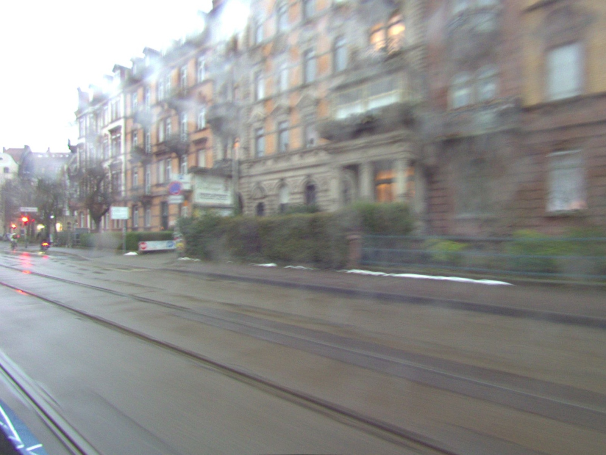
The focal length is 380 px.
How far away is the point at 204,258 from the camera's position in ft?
59.7

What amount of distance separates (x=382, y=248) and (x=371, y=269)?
195 cm

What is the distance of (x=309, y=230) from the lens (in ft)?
45.1

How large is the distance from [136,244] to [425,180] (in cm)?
1758

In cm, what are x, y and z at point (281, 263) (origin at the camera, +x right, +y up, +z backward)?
(-84, -137, -1483)

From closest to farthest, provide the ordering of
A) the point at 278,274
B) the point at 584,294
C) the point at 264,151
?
the point at 584,294, the point at 278,274, the point at 264,151

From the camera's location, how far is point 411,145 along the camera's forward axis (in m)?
16.1

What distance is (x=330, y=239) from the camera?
43.1ft

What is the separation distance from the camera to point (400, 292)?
9224 mm

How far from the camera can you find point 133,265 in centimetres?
1861

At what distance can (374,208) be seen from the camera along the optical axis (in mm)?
13235

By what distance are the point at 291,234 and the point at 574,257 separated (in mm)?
8787

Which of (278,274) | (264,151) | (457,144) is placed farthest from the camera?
(264,151)

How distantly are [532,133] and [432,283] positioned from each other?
27.6 feet

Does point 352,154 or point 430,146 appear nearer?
point 430,146

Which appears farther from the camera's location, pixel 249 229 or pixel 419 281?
pixel 249 229

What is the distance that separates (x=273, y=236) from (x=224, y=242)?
129 inches

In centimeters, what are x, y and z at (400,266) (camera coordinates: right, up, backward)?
(333, -128, -1286)

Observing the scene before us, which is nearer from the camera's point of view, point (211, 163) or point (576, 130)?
point (576, 130)

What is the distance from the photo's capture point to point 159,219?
33.4m

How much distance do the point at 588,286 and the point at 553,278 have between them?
0.99 m

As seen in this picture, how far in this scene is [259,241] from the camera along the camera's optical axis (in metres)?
15.8

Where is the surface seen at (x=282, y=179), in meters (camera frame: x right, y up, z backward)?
(-1.27, 2.83, -23.09)
